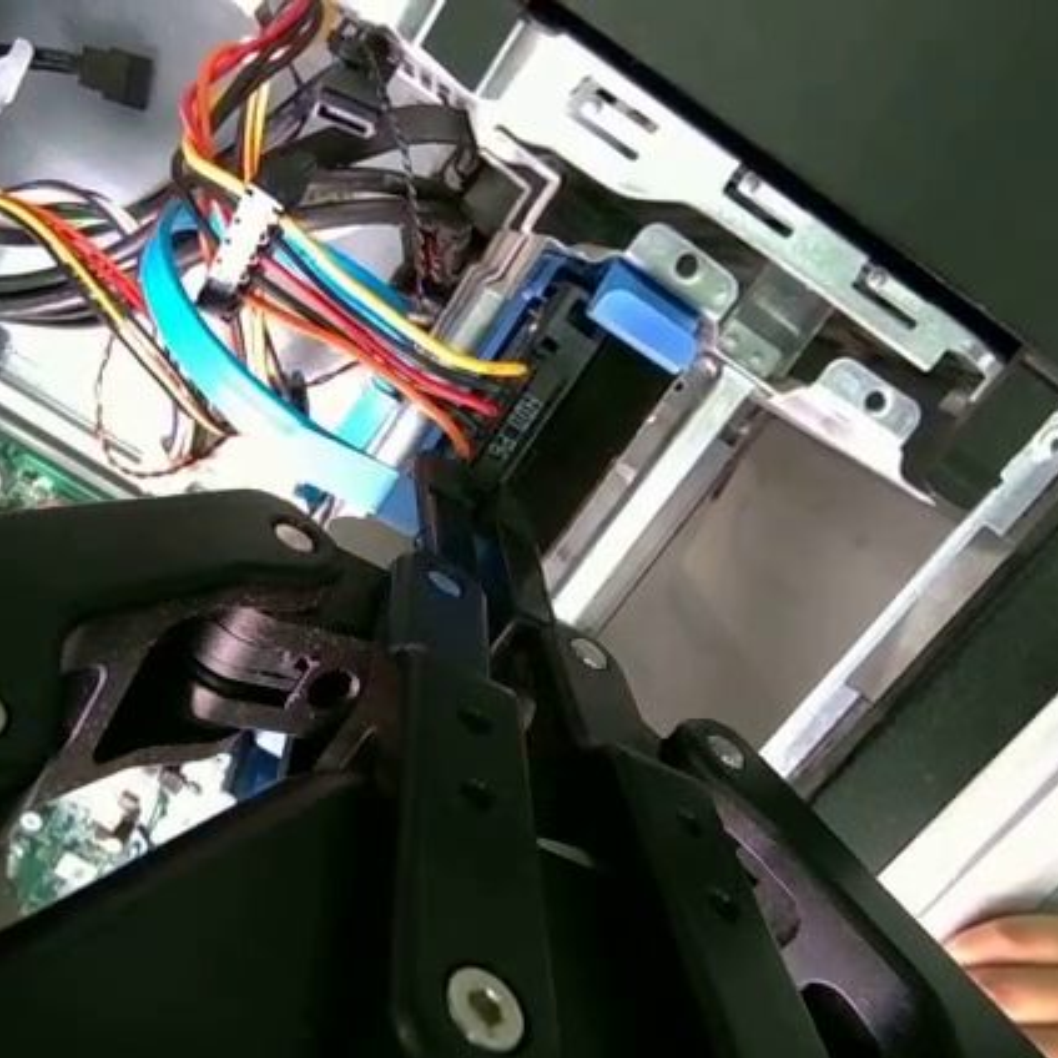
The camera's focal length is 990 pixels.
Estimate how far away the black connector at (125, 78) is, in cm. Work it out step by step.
True size ≈ 2.1 cm
Opposite edges: (77, 65), (152, 86)
Size in pixels = √((152 - 77)² + (86 - 65)²) = 78 px
Depth = focal length × true size / size in pixels = 990 × 2.1 / 78 = 26.7 cm
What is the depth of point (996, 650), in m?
0.15
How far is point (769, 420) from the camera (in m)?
0.29
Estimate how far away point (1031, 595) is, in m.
0.15
